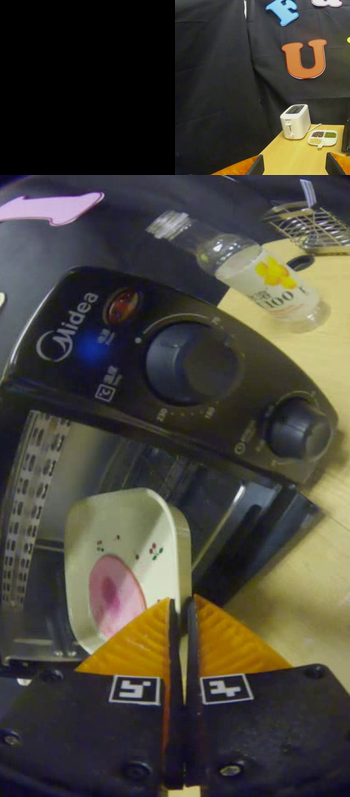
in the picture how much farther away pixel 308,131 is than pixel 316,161 25.8 centimeters
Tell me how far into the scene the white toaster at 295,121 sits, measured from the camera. 59.7 centimeters
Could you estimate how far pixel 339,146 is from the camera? 45.2 centimeters
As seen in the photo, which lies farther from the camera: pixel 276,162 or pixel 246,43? pixel 246,43
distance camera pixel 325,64 73.3 centimeters
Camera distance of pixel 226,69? 82.1 centimeters
